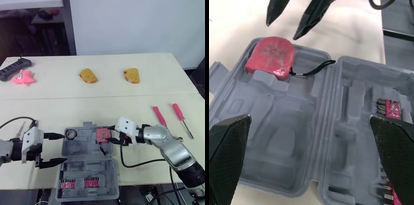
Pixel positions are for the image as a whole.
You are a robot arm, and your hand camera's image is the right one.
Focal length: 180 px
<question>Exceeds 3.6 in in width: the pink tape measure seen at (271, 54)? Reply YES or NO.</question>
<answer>NO</answer>
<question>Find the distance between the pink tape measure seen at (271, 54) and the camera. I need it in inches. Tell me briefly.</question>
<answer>About 10 in from the camera.</answer>
